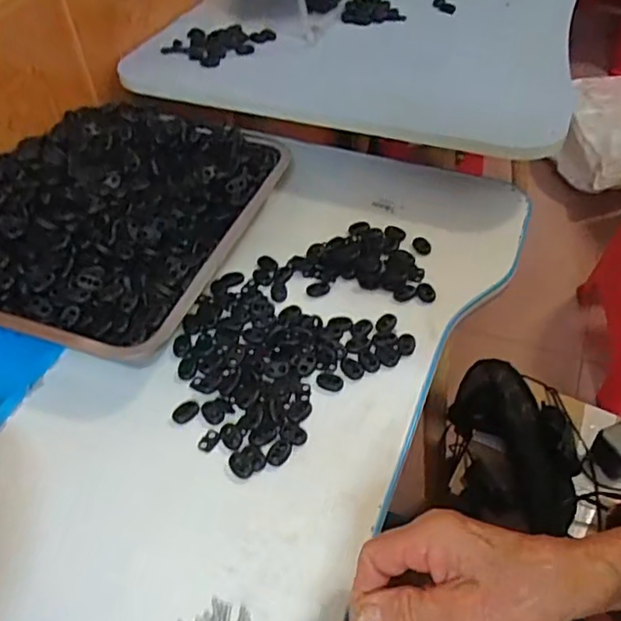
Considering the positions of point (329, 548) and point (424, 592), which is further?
point (329, 548)

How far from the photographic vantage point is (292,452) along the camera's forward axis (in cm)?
43.5

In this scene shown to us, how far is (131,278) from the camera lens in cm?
51.3

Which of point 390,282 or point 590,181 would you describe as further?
point 590,181

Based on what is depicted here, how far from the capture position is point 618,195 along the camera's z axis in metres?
1.747

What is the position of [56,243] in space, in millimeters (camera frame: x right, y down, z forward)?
(-205, -53, 506)

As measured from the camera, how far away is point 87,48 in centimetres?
67.8

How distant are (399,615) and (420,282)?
0.319 metres

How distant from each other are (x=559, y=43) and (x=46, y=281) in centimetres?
103.6

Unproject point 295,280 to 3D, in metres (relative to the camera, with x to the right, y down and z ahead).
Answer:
(-0.013, -0.026, 0.553)

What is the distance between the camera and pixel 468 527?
0.301m

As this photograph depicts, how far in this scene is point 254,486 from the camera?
1.366 ft

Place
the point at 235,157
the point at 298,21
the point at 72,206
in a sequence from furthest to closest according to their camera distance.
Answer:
the point at 298,21
the point at 235,157
the point at 72,206

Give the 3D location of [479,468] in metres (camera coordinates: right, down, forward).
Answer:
(0.225, 0.210, 0.782)

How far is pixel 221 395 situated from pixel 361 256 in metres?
0.192

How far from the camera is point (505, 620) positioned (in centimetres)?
27.6

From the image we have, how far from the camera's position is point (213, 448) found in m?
0.439

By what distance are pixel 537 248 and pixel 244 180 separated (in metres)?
1.211

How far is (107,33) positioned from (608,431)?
77.1 centimetres

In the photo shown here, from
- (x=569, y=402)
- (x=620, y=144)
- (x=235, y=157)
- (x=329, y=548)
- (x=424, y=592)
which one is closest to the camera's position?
(x=424, y=592)

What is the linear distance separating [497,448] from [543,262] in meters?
0.895

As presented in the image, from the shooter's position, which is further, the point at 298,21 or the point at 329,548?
the point at 298,21

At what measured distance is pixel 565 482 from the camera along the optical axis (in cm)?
76.1
